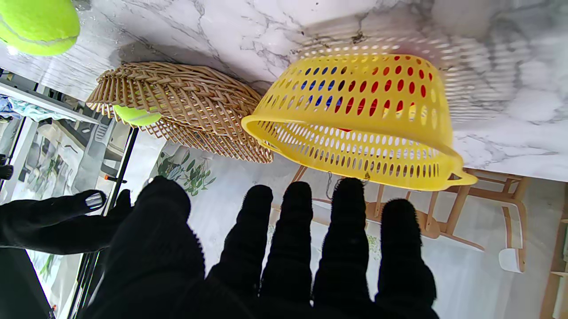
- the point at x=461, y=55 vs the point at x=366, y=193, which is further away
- The point at x=366, y=193.
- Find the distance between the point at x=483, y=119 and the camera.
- 21.5 centimetres or so.
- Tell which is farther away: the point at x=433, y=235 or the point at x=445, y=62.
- I'd go with the point at x=433, y=235.
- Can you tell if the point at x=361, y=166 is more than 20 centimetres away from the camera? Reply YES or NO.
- YES
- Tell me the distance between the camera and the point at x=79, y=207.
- 24.1 centimetres from the camera.
